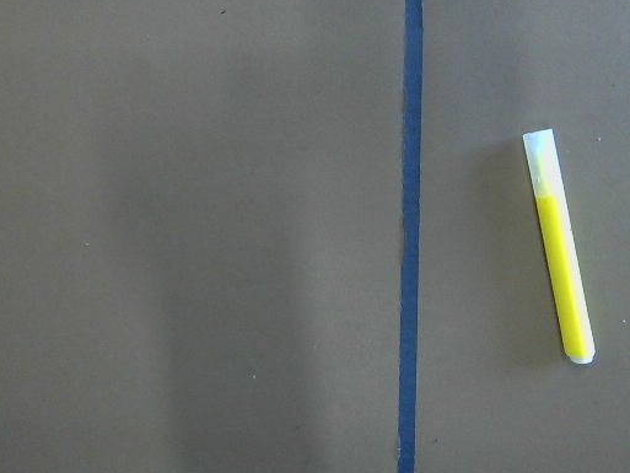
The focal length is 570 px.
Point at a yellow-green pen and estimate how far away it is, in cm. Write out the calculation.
Location: (561, 248)
Endpoints: (537, 132), (582, 363)
Apparent size = √((582 − 537)² + (363 − 132)²) = 235 px
Physical size ≈ 13.3 cm
Depth = focal length × physical size / apparent size = 570 × 13.3 / 235 = 32.3 cm
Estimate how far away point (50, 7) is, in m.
0.339
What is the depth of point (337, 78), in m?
0.326
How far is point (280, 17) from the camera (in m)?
0.326
